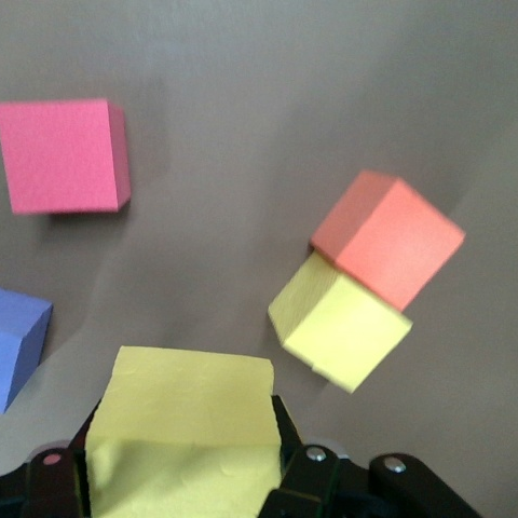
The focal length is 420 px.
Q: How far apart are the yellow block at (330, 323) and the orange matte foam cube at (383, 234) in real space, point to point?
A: 64 mm.
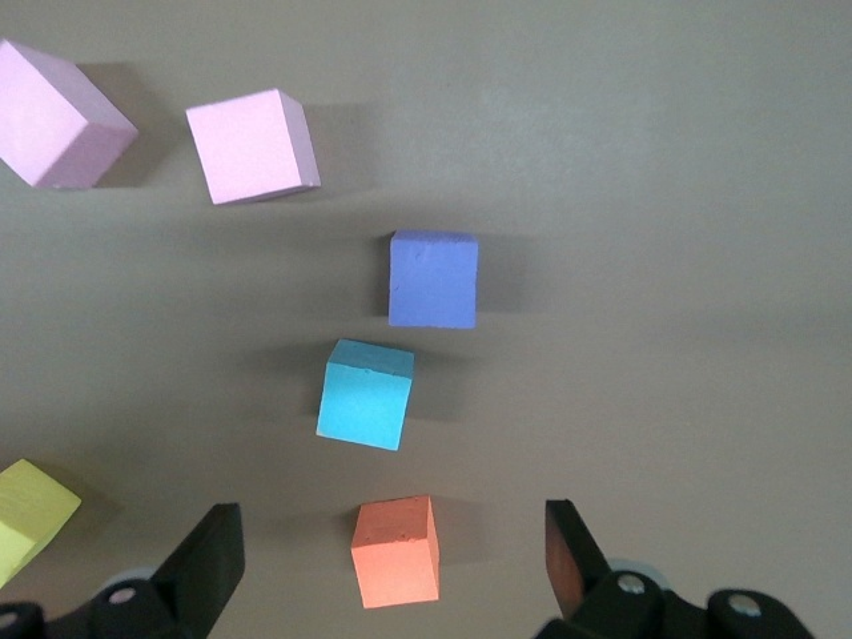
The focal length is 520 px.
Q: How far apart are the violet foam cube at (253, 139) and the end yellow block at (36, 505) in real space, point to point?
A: 357 mm.
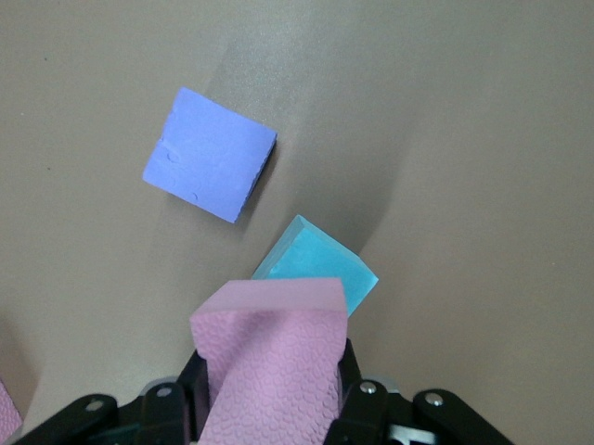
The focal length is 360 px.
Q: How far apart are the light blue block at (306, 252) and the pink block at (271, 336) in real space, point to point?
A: 88 mm.
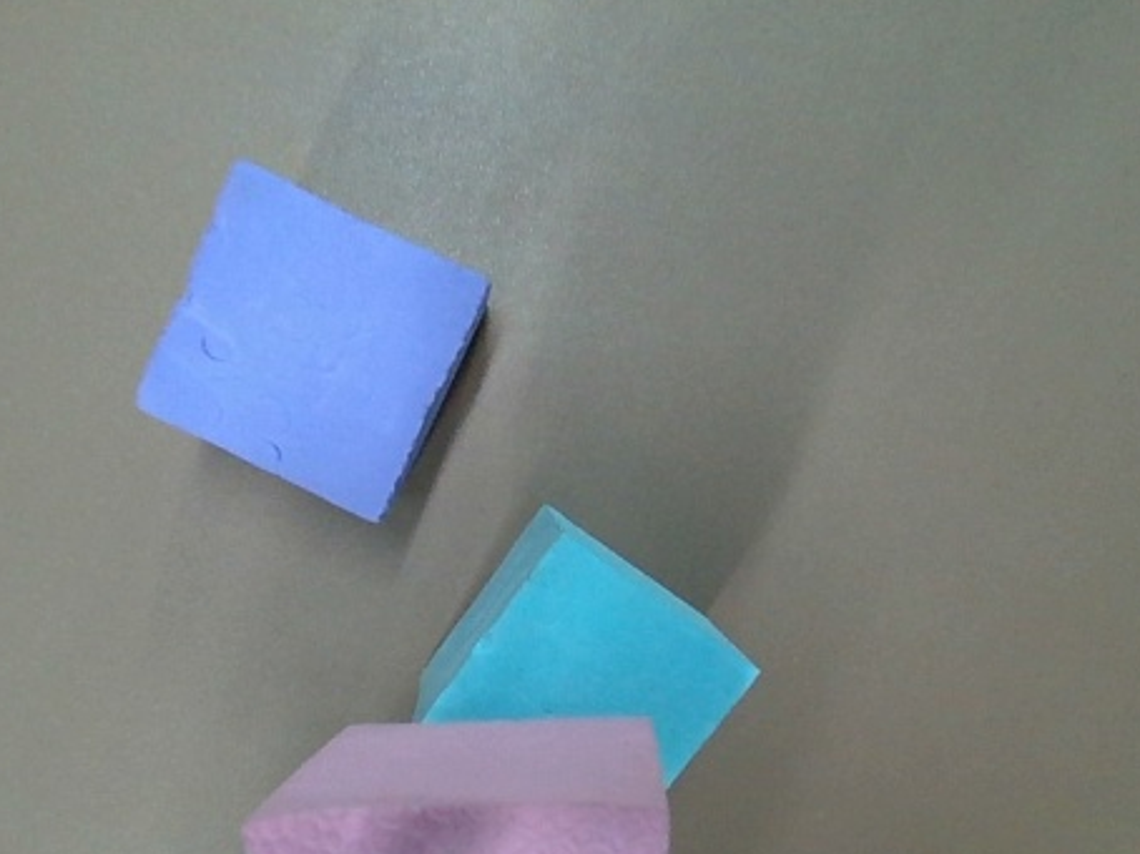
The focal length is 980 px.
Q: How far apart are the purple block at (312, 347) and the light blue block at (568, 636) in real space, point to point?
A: 86 mm.
